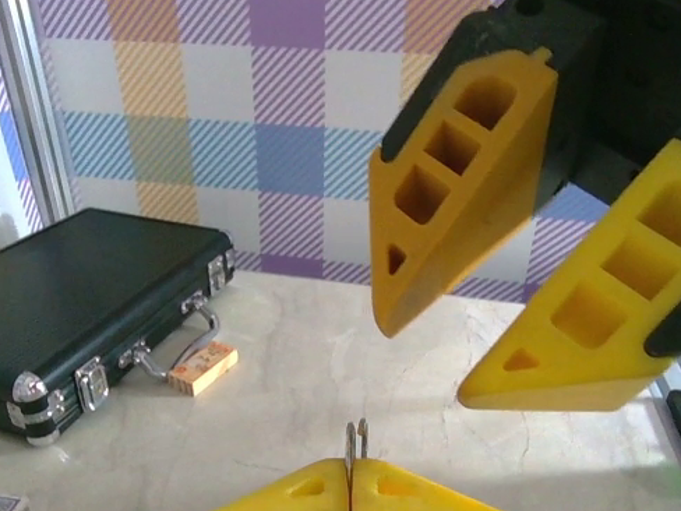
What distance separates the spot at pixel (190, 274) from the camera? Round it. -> Seen from the camera, the spot at pixel (190, 274) lies at a depth of 55 centimetres.
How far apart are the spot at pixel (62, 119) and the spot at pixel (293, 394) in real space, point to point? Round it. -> The segment joining the spot at pixel (62, 119) and the spot at pixel (293, 394) has a length of 51 centimetres.
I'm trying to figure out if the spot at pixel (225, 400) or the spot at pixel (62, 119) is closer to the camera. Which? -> Weighing the spot at pixel (225, 400) against the spot at pixel (62, 119) for camera distance, the nearer is the spot at pixel (225, 400).
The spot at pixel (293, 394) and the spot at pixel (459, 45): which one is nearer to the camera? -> Between the spot at pixel (293, 394) and the spot at pixel (459, 45), the one more in the foreground is the spot at pixel (459, 45).
